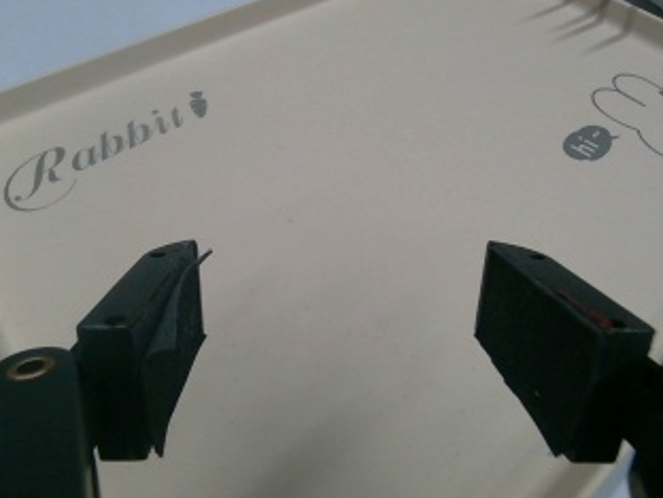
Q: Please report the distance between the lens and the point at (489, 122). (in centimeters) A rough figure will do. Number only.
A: 24
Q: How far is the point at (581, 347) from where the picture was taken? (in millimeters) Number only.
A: 75
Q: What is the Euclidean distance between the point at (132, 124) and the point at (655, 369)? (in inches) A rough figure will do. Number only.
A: 8
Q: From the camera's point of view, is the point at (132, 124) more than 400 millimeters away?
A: no
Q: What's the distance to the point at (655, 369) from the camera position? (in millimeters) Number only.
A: 72
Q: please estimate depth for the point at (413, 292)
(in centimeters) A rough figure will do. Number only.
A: 18
